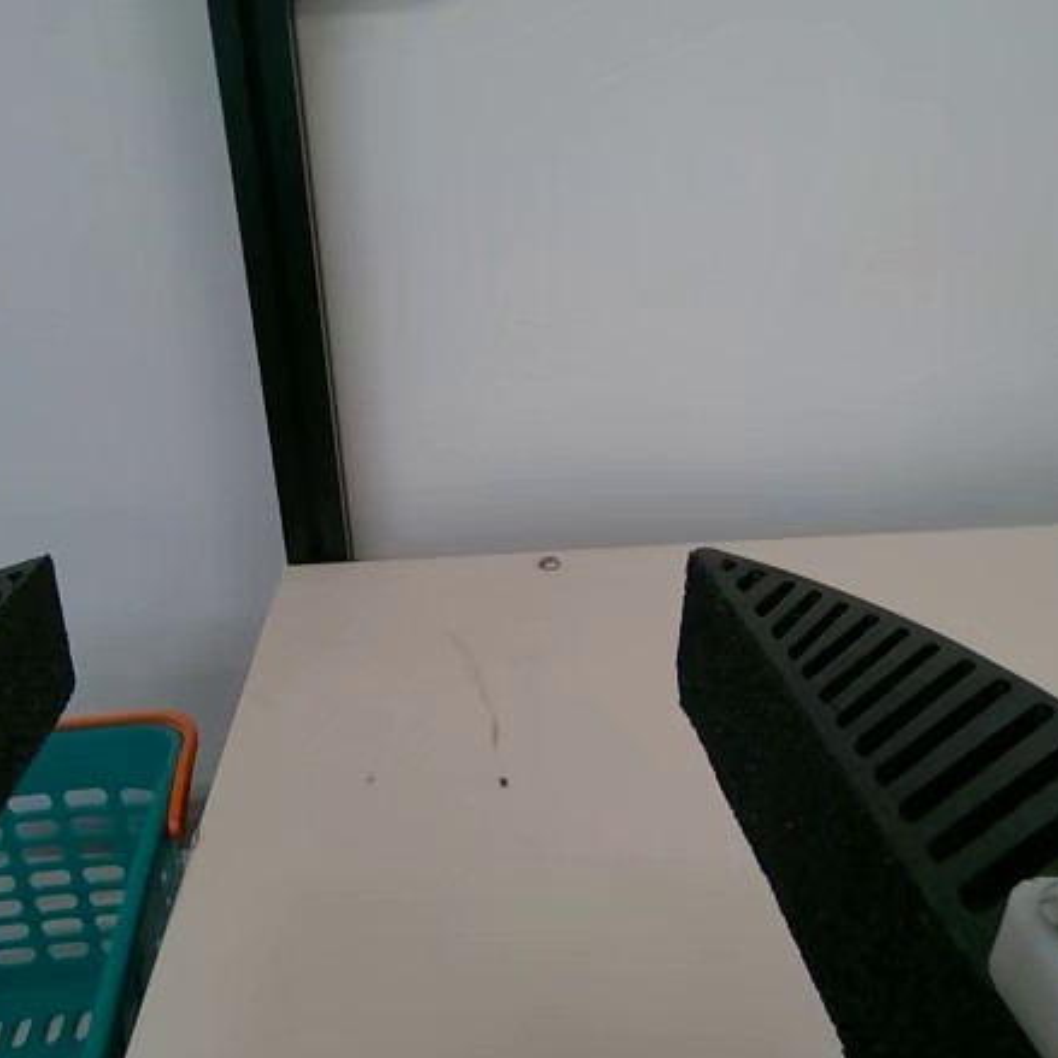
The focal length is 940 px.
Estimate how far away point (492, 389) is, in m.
0.604
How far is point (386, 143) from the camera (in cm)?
53.5
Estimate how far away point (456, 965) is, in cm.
32.5
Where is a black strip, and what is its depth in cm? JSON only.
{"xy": [268, 107], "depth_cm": 49.5}
